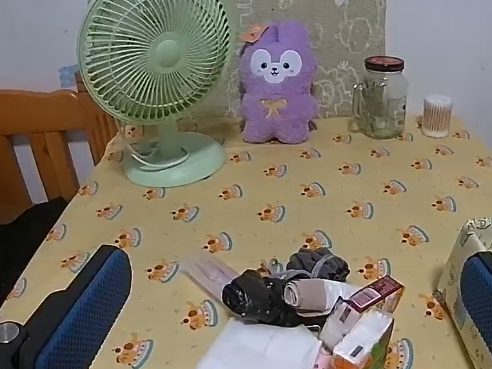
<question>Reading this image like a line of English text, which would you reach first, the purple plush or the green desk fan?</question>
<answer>the green desk fan</answer>
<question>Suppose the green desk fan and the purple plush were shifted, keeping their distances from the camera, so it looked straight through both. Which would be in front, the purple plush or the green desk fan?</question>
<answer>the green desk fan</answer>
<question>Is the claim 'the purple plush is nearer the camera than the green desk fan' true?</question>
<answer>no</answer>
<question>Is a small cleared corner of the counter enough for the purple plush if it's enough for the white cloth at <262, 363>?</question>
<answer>no</answer>
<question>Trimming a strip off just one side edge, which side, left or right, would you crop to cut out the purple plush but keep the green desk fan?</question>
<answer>right</answer>
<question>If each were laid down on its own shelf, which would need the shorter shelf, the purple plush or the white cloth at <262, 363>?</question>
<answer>the white cloth</answer>
